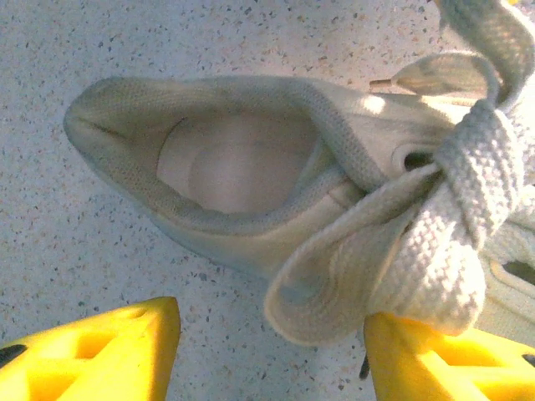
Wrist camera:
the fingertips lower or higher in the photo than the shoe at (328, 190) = lower
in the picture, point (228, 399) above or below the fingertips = below
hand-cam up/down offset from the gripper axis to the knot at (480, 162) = 50 mm up
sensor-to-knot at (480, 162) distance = 66 mm
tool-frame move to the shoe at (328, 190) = 14 mm right / 38 mm up / 8 mm forward
